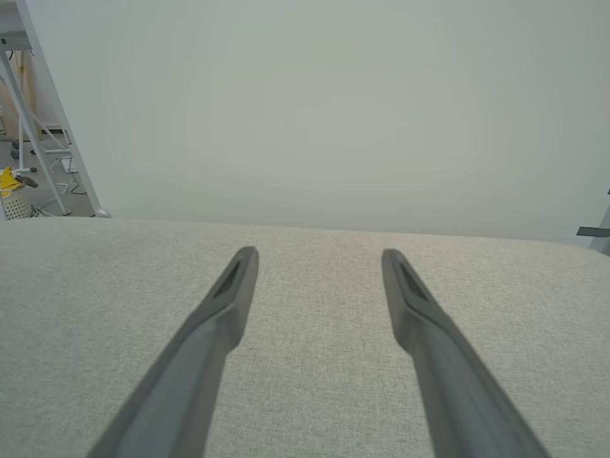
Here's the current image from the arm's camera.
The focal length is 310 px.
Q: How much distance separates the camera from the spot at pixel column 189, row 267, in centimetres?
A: approximately 39.1 cm
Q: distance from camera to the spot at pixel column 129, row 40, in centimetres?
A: approximately 60.3 cm
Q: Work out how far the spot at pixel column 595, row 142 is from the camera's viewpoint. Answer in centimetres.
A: approximately 52.2 cm
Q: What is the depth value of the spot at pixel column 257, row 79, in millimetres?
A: approximately 590 mm
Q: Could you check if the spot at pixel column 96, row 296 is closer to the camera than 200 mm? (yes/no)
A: no
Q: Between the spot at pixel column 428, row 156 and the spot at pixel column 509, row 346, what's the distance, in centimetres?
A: approximately 40.6 cm
